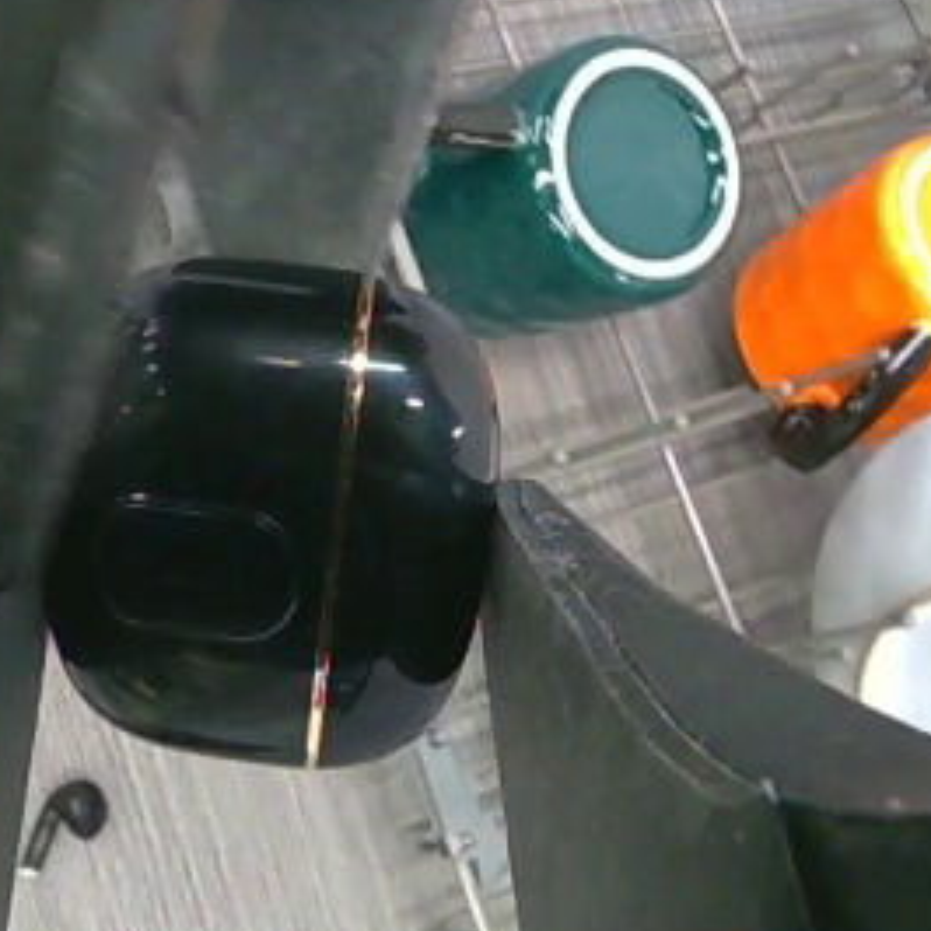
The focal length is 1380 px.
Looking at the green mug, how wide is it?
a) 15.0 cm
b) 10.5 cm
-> b) 10.5 cm
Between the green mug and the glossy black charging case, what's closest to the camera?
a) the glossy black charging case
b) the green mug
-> a) the glossy black charging case
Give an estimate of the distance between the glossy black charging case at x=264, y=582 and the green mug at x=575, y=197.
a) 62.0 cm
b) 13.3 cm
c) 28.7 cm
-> c) 28.7 cm
